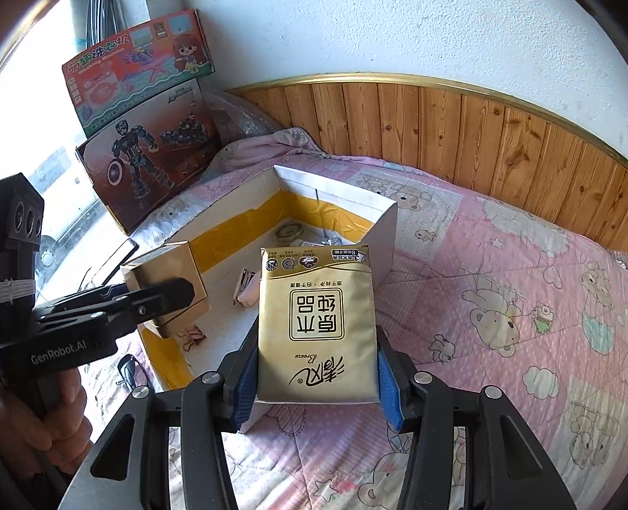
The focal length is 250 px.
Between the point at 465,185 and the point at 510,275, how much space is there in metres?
0.260

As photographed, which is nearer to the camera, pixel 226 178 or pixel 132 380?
pixel 132 380

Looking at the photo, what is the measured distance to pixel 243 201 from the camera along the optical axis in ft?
1.228

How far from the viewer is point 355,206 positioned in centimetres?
32.0

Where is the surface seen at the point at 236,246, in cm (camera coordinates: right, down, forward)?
(-12.9, -1.5, 40.0)

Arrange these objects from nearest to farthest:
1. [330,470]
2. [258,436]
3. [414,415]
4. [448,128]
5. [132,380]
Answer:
[414,415] < [330,470] < [258,436] < [132,380] < [448,128]

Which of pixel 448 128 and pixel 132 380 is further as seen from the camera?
pixel 448 128

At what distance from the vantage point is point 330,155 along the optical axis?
2.134 feet

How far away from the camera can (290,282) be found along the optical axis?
0.110m

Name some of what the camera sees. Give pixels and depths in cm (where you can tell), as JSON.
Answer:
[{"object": "box", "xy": [380, 218]}, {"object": "wood-panelled wall", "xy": [477, 130], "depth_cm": 37.0}, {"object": "pink quilted bed", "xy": [497, 315], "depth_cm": 26.5}, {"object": "gold tissue pack", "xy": [317, 320], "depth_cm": 10.1}]

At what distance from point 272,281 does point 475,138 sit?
0.509 metres

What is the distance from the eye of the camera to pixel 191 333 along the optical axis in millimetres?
320

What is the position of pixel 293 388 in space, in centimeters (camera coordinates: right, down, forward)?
(-0.8, 5.3, 8.9)

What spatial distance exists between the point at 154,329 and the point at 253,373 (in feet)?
0.311

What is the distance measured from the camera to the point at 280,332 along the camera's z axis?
99mm

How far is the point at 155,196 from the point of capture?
2.103 ft

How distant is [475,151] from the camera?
0.405m

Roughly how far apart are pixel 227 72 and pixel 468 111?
0.723 m
